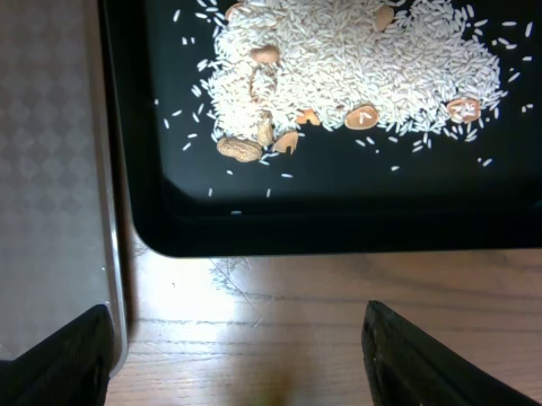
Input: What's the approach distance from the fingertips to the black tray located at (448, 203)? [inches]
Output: 5.6 in
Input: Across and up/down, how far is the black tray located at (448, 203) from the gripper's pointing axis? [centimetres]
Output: 14.0 cm to the right, 2.8 cm down
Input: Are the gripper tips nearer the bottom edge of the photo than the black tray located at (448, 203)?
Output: yes
